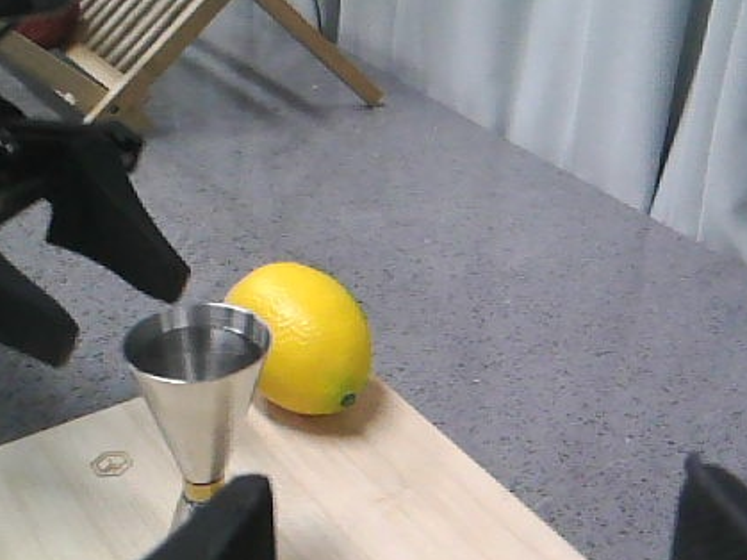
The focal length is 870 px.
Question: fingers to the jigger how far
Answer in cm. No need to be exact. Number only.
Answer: 21

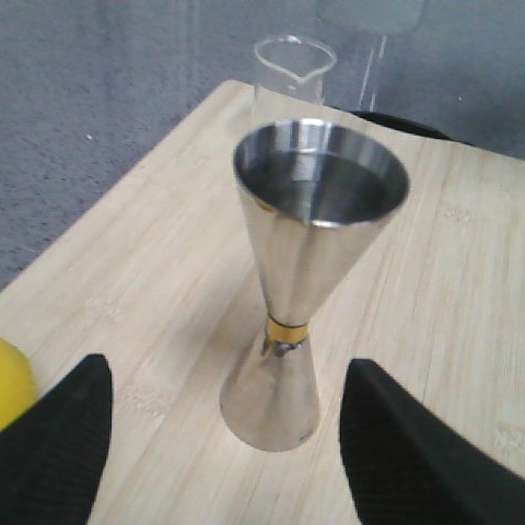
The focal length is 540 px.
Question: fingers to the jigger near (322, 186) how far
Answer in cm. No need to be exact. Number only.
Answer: 7

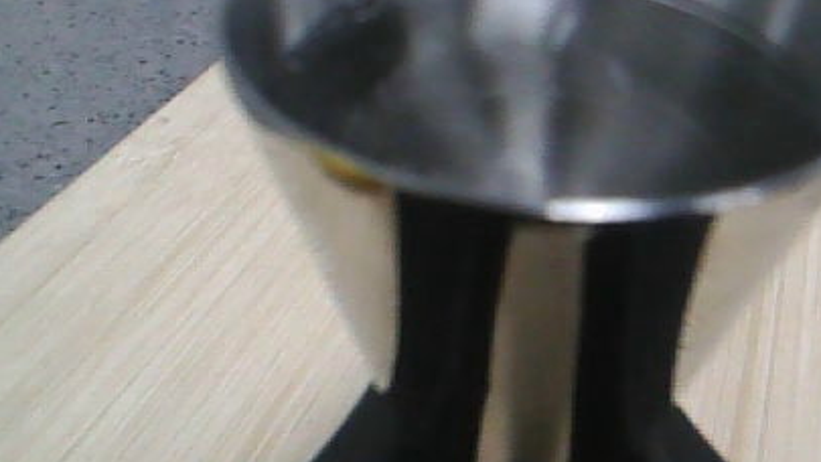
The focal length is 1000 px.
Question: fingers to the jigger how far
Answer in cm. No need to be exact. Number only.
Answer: 4

